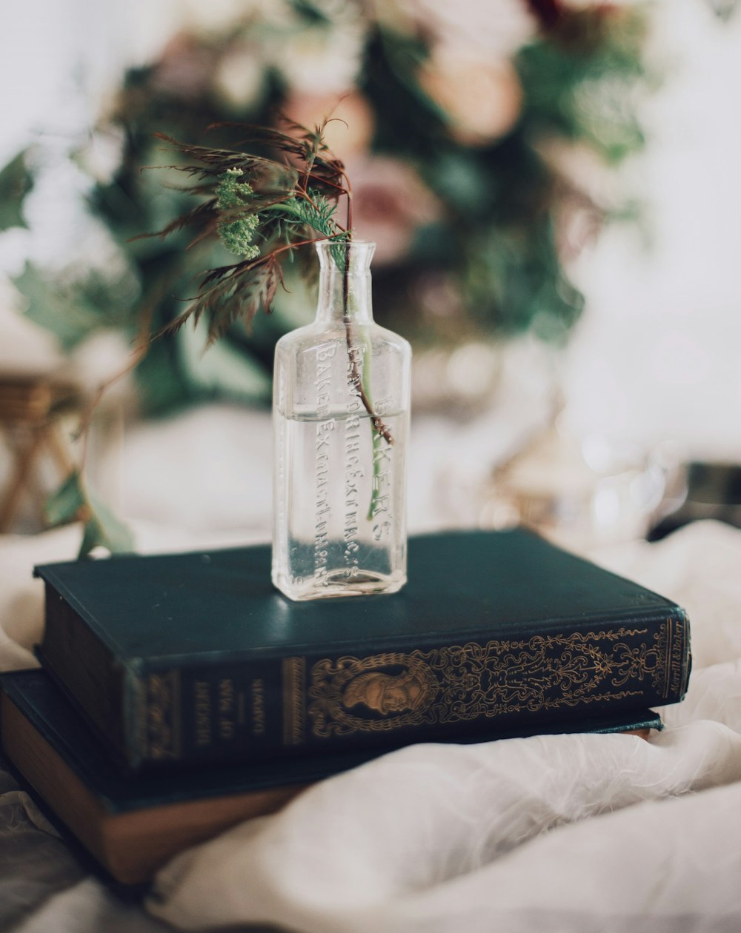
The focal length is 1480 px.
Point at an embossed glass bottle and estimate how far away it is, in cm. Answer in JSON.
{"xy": [340, 442], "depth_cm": 53.3}
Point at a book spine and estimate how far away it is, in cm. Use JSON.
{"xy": [400, 693], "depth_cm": 49.7}
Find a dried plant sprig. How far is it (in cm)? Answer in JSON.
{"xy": [263, 224], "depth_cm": 51.5}
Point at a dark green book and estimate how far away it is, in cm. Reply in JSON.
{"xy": [353, 651], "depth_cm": 49.1}
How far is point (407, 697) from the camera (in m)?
0.499
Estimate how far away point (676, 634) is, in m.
0.537
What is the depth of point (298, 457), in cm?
53.5
